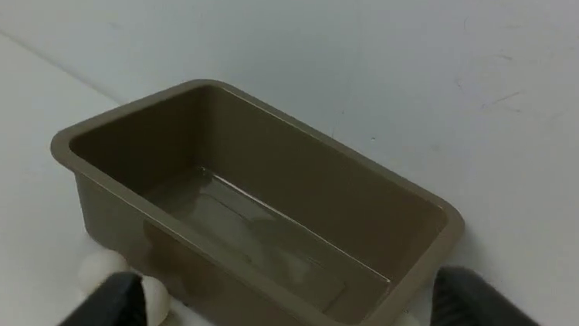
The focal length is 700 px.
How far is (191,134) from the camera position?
0.729 m

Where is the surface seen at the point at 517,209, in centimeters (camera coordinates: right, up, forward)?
(19.7, -4.0, 61.6)

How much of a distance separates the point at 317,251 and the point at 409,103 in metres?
0.169

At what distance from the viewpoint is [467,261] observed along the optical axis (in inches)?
25.91

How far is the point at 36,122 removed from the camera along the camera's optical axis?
0.735 m

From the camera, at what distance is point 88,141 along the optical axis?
598mm

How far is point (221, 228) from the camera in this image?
2.205 ft

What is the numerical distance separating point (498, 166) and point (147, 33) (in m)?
0.397

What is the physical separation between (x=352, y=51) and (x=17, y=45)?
0.453m

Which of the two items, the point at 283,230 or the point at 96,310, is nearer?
the point at 96,310

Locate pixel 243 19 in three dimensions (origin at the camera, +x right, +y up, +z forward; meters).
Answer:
(-0.046, 0.143, 0.693)

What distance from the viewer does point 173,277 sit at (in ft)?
1.853

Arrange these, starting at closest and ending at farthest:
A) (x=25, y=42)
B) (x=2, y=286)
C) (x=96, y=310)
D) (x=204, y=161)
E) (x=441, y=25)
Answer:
(x=96, y=310) → (x=2, y=286) → (x=441, y=25) → (x=204, y=161) → (x=25, y=42)

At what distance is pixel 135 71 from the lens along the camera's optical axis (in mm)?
789

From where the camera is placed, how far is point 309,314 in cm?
47.5

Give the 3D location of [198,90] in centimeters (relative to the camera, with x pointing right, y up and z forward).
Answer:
(-9.3, 7.4, 71.0)

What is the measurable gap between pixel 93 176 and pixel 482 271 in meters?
0.359

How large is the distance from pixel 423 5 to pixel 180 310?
32.5 centimetres

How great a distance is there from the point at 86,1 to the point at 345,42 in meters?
0.328

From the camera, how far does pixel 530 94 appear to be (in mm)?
575

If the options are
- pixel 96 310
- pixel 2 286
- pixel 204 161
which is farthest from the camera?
pixel 204 161

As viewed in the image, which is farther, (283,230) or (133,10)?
(133,10)

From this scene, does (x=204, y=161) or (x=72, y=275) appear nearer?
(x=72, y=275)
